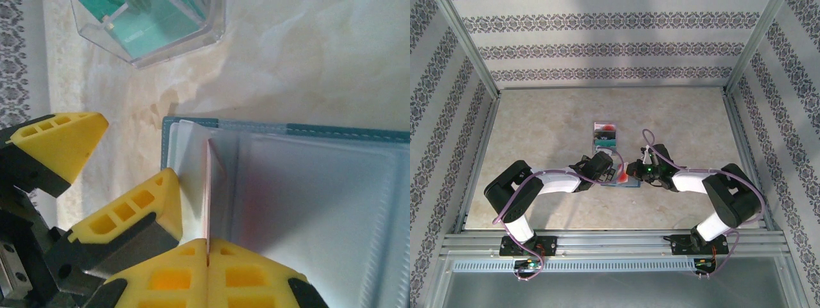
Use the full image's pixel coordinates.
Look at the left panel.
**Along the approach vector, what's the offset from the TCP to the card holder at (x=307, y=193) (centimeters)?**
1.2

**how far left-right is the card holder at (x=307, y=193) relative to the hand
In centimeters, please. Positive means right.**
3.9

